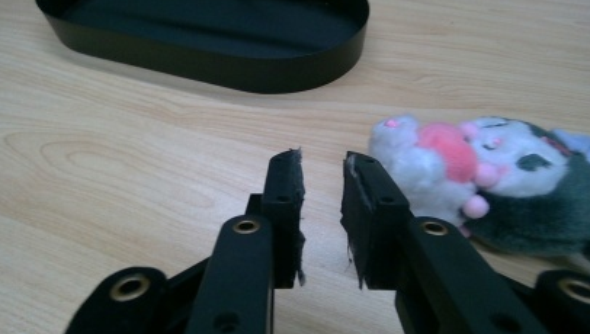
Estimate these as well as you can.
What is the depth value of pixel x=185, y=256? (in cm) No need to be exact.
Answer:
15
Pixel x=278, y=299 or pixel x=3, y=227: which one is farther away from the camera?
Answer:
pixel x=3, y=227
Which is nearer in depth, pixel x=71, y=118 or pixel x=85, y=58?
Answer:
pixel x=71, y=118
